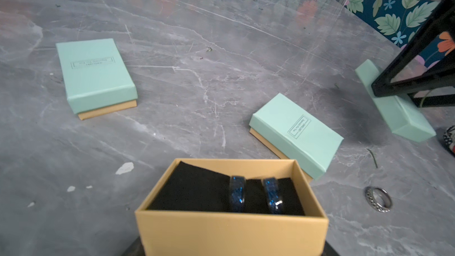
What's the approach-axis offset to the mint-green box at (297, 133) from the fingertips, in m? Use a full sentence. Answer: Depth-wise, along the approach, the mint-green box at (297, 133) lies in front of the fingers by 0.095 metres.
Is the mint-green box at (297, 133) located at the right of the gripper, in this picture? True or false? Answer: true
